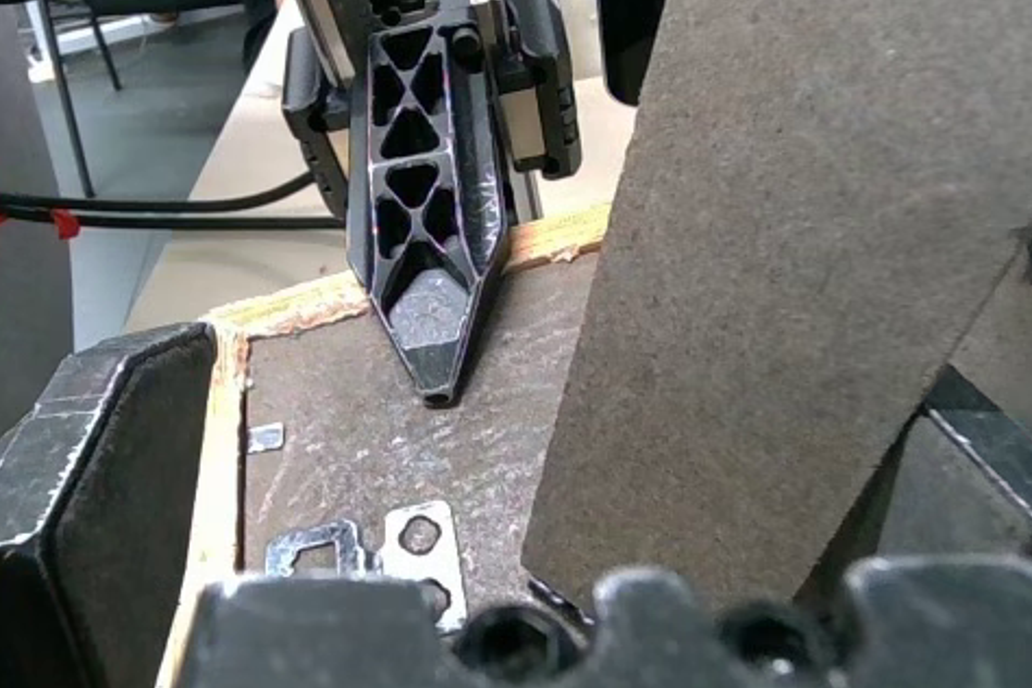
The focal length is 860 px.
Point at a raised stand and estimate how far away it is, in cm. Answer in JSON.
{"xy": [826, 199], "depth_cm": 7.5}
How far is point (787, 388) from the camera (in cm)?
7.8
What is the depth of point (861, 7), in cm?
6.9
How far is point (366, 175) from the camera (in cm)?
15.3
